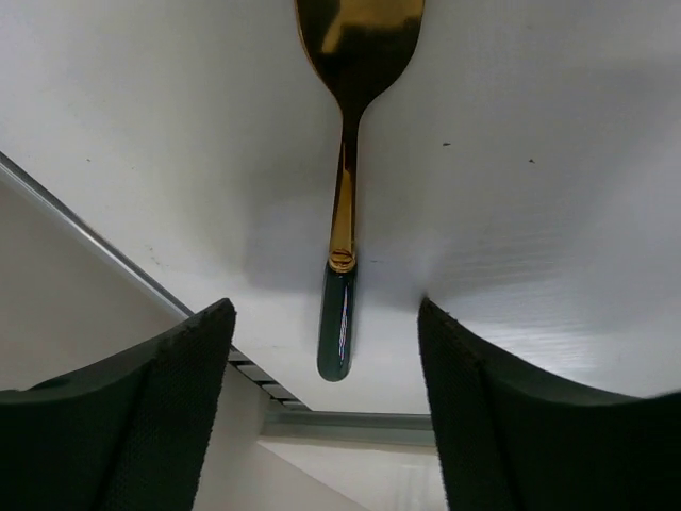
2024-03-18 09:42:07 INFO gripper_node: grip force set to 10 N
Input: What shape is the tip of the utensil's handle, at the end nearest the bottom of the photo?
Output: The tip of the handle is rounded.
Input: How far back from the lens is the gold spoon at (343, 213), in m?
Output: 0.116
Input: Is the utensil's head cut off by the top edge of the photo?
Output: Yes, the head of the utensil runs out of view at the top edge.
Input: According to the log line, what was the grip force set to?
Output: The grip force was set to 10 N.
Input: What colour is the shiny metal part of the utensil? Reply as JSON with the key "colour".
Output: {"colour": "gold"}
